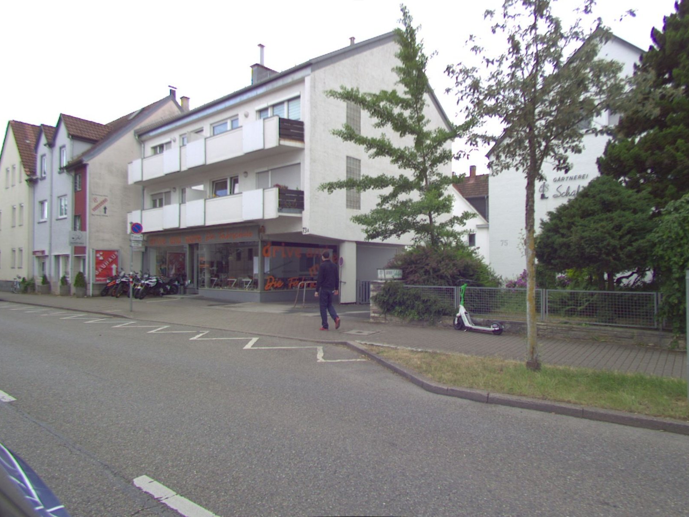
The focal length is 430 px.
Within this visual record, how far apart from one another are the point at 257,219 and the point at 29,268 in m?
22.1

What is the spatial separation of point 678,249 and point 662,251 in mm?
228

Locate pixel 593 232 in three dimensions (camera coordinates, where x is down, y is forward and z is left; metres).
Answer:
(-0.46, 7.86, -4.67)

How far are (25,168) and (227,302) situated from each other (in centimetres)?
2146

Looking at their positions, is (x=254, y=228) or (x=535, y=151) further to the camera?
(x=254, y=228)

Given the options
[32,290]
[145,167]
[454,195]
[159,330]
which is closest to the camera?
[454,195]

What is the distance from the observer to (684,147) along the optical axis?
32.6ft

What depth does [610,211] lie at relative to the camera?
7.99 m

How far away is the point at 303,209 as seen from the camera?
17.1 meters

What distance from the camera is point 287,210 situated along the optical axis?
1676 cm

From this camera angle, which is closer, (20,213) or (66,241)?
(66,241)

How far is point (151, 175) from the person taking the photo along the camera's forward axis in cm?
2297

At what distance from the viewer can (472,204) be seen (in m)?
38.6

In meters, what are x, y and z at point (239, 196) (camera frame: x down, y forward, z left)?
(-2.50, 18.01, 4.34)

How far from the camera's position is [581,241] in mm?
8062

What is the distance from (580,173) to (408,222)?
334 inches

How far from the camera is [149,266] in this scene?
25.3 metres

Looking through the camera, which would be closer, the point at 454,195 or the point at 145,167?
the point at 454,195

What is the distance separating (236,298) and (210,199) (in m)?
4.45

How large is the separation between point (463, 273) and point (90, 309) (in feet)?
48.8

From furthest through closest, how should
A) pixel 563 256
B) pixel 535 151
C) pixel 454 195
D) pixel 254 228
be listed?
1. pixel 254 228
2. pixel 454 195
3. pixel 563 256
4. pixel 535 151

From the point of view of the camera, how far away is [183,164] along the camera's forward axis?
827 inches

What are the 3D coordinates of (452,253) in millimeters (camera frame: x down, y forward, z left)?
(-117, 11897, -3031)
